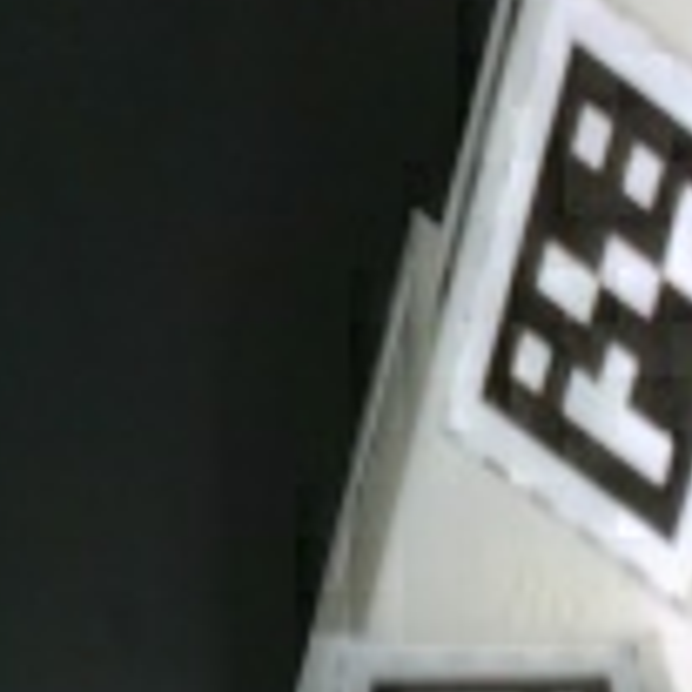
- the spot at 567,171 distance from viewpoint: 93 mm.
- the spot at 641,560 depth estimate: 96 mm.
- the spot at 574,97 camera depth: 92 mm.
